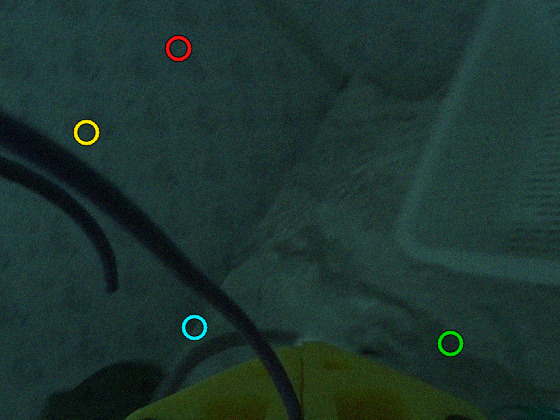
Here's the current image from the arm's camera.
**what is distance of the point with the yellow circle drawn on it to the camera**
0.68 metres.

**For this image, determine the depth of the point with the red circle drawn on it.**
0.74 metres.

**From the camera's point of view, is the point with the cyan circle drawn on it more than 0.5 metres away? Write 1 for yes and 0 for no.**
1

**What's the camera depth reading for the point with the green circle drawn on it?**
0.42 metres.

